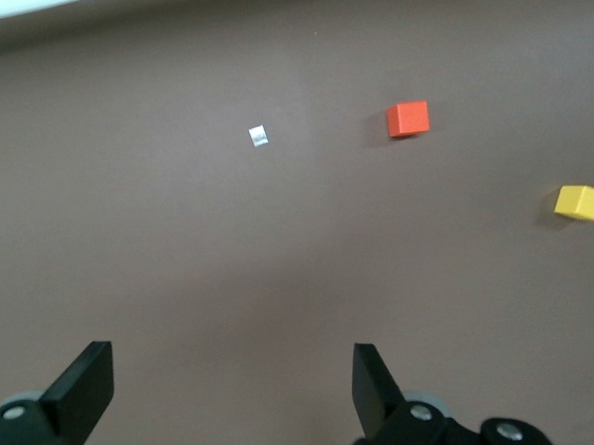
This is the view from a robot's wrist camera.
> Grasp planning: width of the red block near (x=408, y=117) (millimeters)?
Best guess: 61 mm.
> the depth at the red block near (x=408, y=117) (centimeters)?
Its depth is about 64.9 cm.
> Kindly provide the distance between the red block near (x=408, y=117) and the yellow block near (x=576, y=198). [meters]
Around 0.327 m.
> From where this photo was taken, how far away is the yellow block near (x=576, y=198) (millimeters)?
Close to 681 mm.
